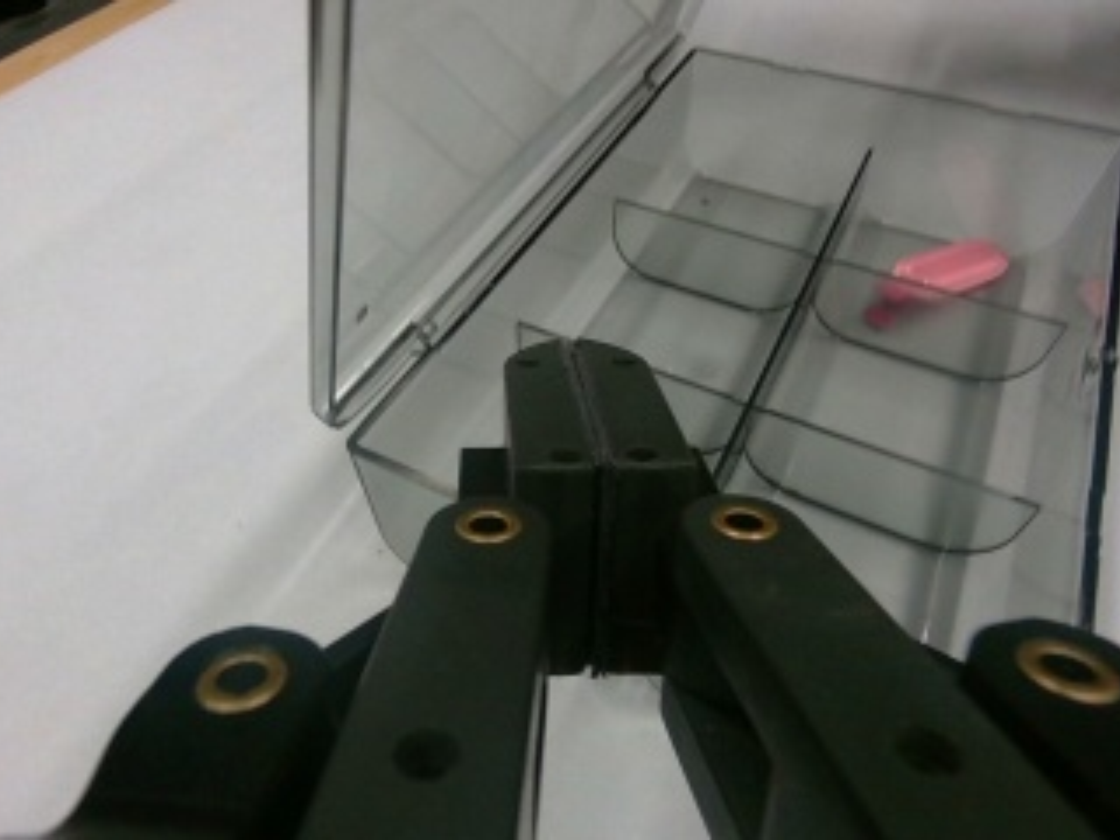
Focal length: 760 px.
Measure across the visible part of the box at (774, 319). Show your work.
Physical span ~ 15.3 cm
Edge pixels: (311, 238), (1111, 379)
Span in pixels = sqrt((1111 - 311)**2 + (379 - 238)**2) = 812 px
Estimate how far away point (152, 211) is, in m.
0.28
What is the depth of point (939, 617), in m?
0.16
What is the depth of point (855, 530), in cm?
17.7
